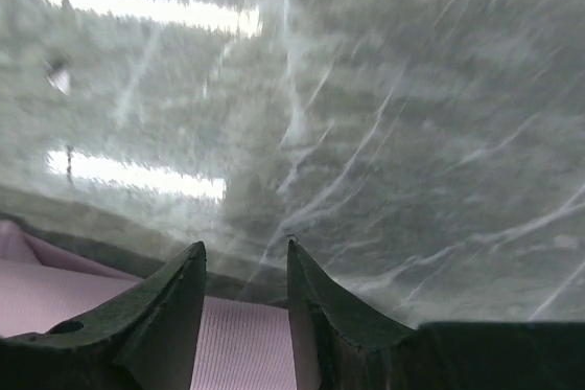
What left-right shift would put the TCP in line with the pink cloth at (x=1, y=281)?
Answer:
3.5 in to the left
